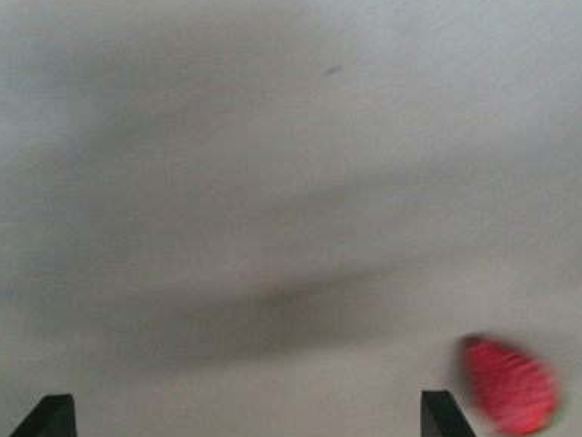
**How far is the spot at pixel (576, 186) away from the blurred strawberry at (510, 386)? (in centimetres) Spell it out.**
Seven centimetres

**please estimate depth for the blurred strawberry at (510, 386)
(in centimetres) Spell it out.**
Twenty-one centimetres

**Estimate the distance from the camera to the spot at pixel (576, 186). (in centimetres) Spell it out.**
Twenty centimetres

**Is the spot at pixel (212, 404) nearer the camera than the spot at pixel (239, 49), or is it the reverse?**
The spot at pixel (239, 49)

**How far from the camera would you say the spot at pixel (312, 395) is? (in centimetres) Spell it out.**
Twenty-three centimetres

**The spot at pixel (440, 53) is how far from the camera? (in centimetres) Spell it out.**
Eighteen centimetres

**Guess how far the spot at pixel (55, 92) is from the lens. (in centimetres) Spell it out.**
Nineteen centimetres

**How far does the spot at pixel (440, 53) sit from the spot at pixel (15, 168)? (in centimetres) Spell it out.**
Fifteen centimetres

